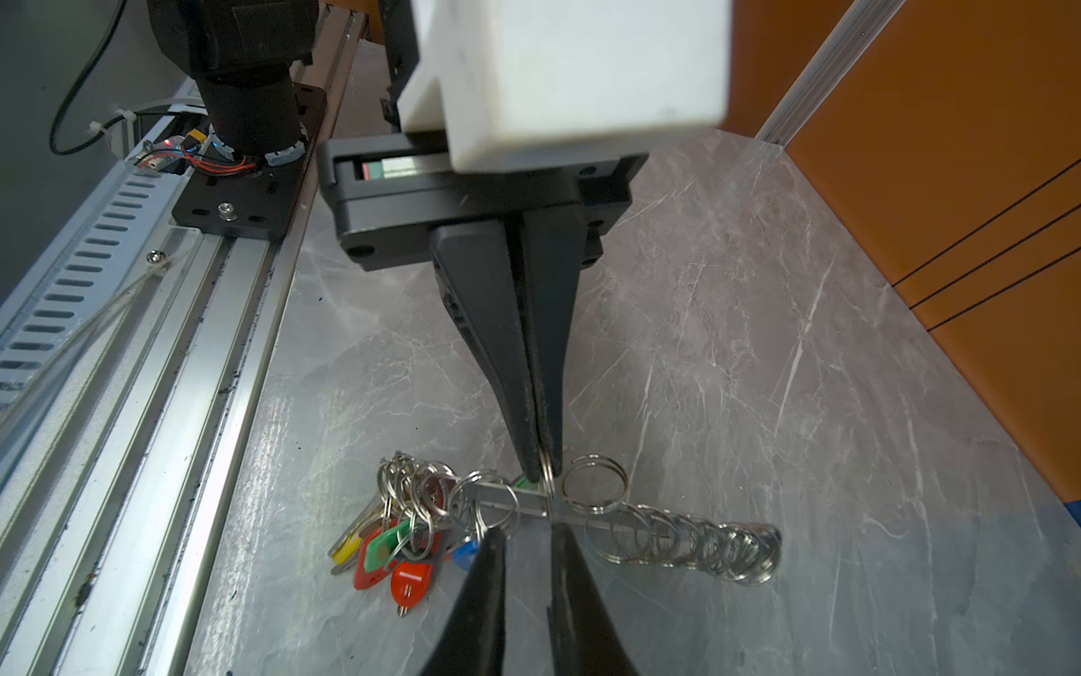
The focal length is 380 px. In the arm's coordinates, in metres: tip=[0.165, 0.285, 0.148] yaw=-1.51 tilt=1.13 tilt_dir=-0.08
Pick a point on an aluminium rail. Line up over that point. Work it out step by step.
Aluminium rail: at (174, 351)
Where the gripper would land: (451, 588)
Gap right in the picture ≈ -0.179 m
Gap up in the picture ≈ 0.112 m
Picture right, in the arm's axes = (cos(yaw), sin(yaw)) = (cos(-1.51), sin(-1.51)) = (0.061, -0.998)
Picture up, in the arm's axes = (-sin(yaw), cos(yaw)) = (0.998, 0.061)
Move = gap right × picture right + gap up × picture up = -0.179 × (0.061, -0.998) + 0.112 × (0.998, 0.061) = (0.101, 0.185) m
New position = tip + move = (0.165, 0.285) + (0.101, 0.185) = (0.266, 0.470) m
Length of the move = √(0.101² + 0.185²) = 0.211 m
Already lined up (within 0.02 m)? 0.211 ≥ 0.02, so no
